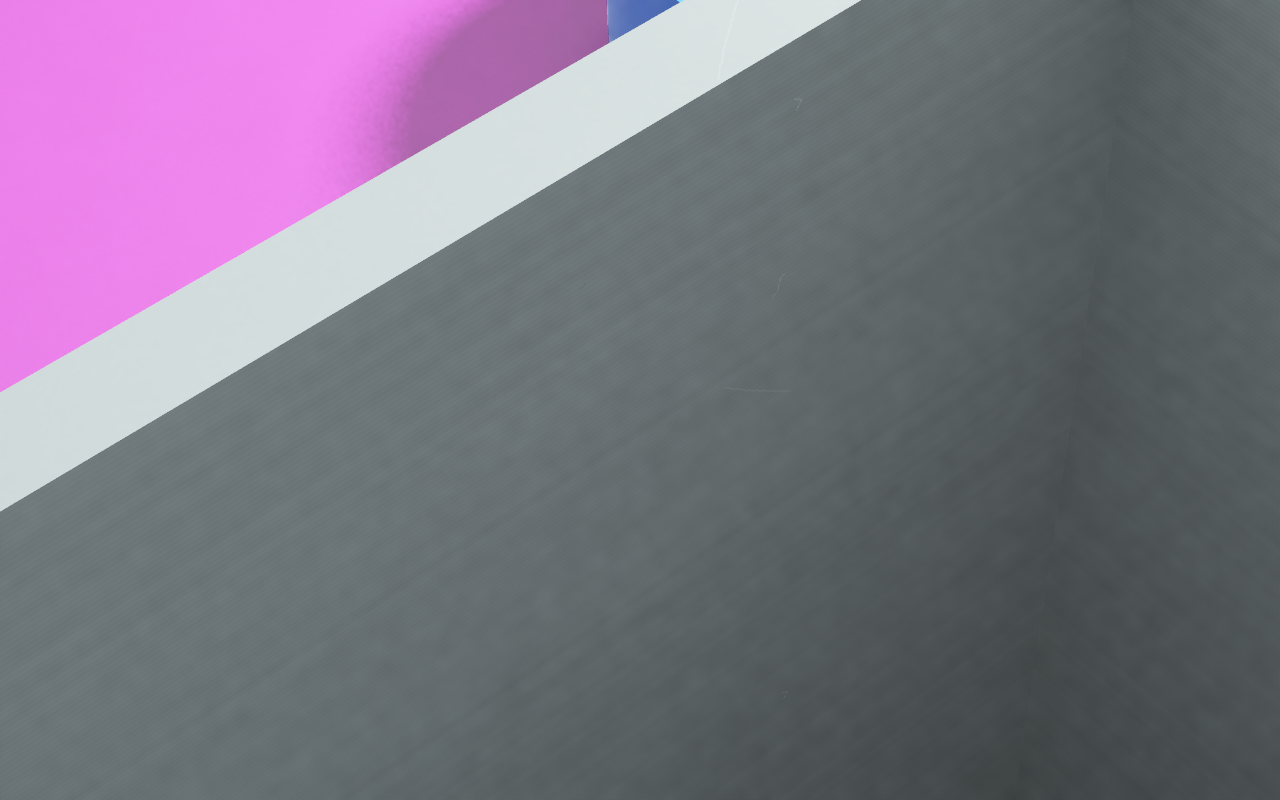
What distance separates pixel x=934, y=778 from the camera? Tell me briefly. 36.9cm or so.
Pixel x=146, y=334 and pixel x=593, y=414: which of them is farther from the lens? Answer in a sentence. That's pixel x=593, y=414.
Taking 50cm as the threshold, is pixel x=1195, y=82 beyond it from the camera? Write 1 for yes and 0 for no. 0
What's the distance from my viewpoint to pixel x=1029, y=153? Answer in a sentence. Its depth is about 28.0cm.
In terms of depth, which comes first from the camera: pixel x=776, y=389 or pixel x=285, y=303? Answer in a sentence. Pixel x=285, y=303 is the nearer one.
